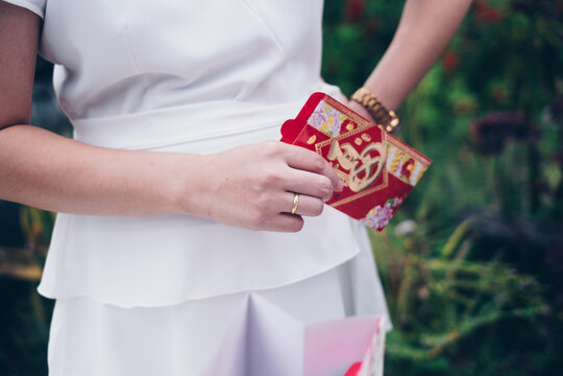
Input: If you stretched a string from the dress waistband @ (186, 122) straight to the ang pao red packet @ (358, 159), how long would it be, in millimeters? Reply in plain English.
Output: Best guess: 159mm.
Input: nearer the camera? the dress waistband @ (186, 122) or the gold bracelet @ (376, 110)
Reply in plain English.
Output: Looks like the dress waistband.
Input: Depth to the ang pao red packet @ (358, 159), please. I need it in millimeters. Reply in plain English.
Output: Roughly 563mm from the viewpoint.
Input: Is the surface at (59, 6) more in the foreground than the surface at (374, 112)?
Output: yes
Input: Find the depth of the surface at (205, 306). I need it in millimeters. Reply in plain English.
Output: About 589mm.
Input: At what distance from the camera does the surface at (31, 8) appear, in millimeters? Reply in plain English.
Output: I'd say 531mm.
